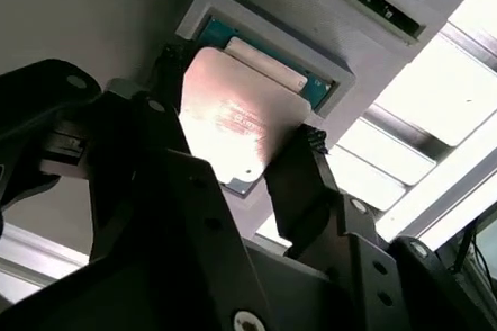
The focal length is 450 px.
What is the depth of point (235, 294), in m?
0.07
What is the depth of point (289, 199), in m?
0.14
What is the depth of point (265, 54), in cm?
13.8
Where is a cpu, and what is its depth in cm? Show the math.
Location: (240, 113)
Endpoints: (183, 75), (276, 151)
Span in pixels = sqrt((276 - 183)**2 + (151 - 75)**2) = 120 px
True span ~ 4.1 cm
Depth = focal length * true span / span in pixels = 450 * 4.1 / 120 = 15.4 cm
